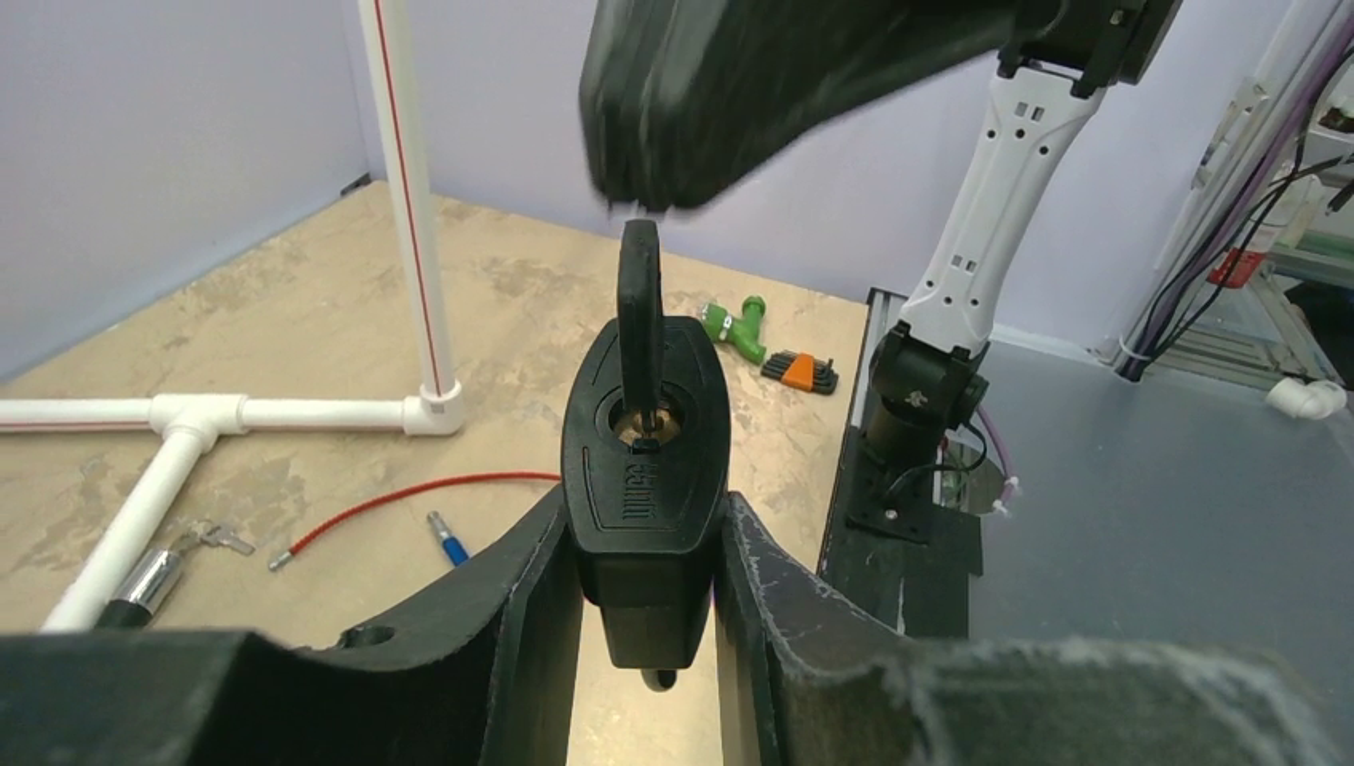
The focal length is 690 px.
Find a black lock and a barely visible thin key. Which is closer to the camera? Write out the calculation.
Black lock: pixel (645, 418), depth ≈ 11.9 cm
Barely visible thin key: pixel (217, 535), depth ≈ 49.5 cm
Compare the depths: 11.9 < 49.5
Closer: black lock
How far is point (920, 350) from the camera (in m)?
0.529
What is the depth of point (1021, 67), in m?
0.429
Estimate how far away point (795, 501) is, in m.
0.589
